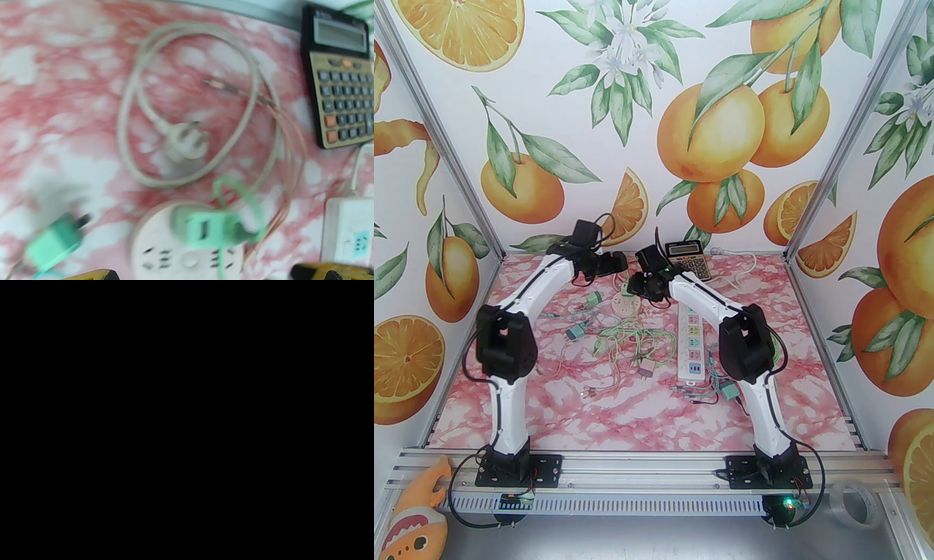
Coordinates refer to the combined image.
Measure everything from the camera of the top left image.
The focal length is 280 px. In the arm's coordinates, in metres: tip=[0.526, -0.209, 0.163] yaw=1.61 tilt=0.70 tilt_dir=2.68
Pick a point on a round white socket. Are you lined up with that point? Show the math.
Round white socket: pixel (160, 271)
Going straight down, the gripper lands at: (146, 228)
Gap right in the image ≈ 0.010 m
Gap up in the image ≈ -0.037 m
Image right, in the arm's axes = (cos(yaw), sin(yaw)) = (cos(1.61), sin(1.61)) = (-0.039, 0.999)
Image up, in the arm's axes = (-sin(yaw), cos(yaw)) = (-0.999, -0.039)
Move = gap right × image right + gap up × image up = 0.010 × (-0.039, 0.999) + (-0.037) × (-0.999, -0.039) = (0.037, 0.011) m
New position = tip + move = (0.526, -0.209) + (0.037, 0.011) = (0.563, -0.198) m
Distance to move = √(0.037² + 0.011²) = 0.039 m
Lined up (within 0.02 m)? 0.039 ≥ 0.02, so no
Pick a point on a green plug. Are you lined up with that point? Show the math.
Green plug: pixel (208, 228)
Going straight down, the gripper lands at: (146, 228)
Gap right in the image ≈ 0.035 m
Gap up in the image ≈ 0.006 m
Image right, in the arm's axes = (cos(yaw), sin(yaw)) = (cos(1.61), sin(1.61)) = (-0.039, 0.999)
Image up, in the arm's axes = (-sin(yaw), cos(yaw)) = (-0.999, -0.039)
Move = gap right × image right + gap up × image up = 0.035 × (-0.039, 0.999) + 0.006 × (-0.999, -0.039) = (-0.007, 0.035) m
New position = tip + move = (0.526, -0.209) + (-0.007, 0.035) = (0.519, -0.174) m
Distance to move = √((-0.007)² + 0.035²) = 0.036 m
Lined up (within 0.02 m)? 0.036 ≥ 0.02, so no
